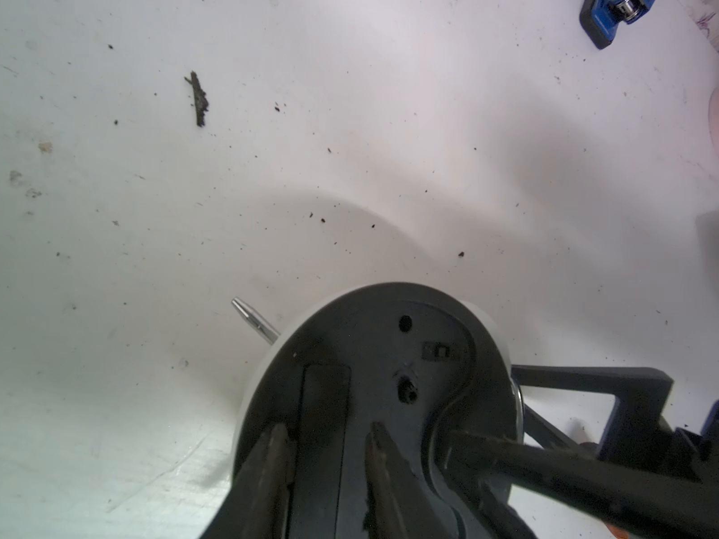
- Tell me if pixel 248,91 is nearer to the camera than 30 centimeters.
- yep
- Tell me if pixel 351,48 is nearer to the camera than 10 centimeters.
- nope
- Tell me if pixel 11,376 is nearer to the camera than 7 centimeters.
- nope
- Tell me if pixel 403,122 is nearer to the camera than 30 centimeters.
- yep
- Tell me if pixel 494,99 is nearer to the camera than 47 centimeters.
- yep
